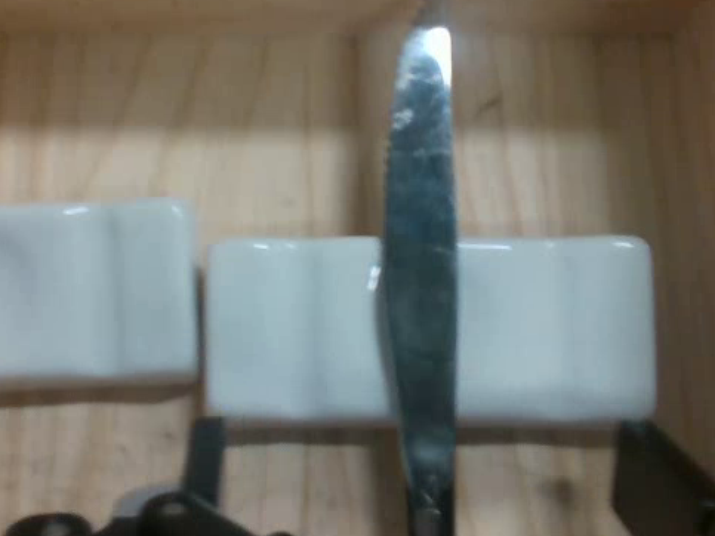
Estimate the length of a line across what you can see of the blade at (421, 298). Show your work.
Real span ≈ 1.6 cm
Edge pixels: (385, 298), (456, 298)
Span in the image = 456 - 385 = 71 px
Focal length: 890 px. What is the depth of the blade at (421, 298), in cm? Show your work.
Depth = focal length · real span / span in the image = 890 · 1.6 / 71 = 20.1 cm
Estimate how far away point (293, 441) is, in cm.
21.6
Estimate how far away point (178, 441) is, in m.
0.22
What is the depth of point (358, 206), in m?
0.23
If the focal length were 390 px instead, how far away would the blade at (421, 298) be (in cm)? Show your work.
Depth = focal length · real span / span in the image = 390 · 1.6 / 71 = 8.8 cm
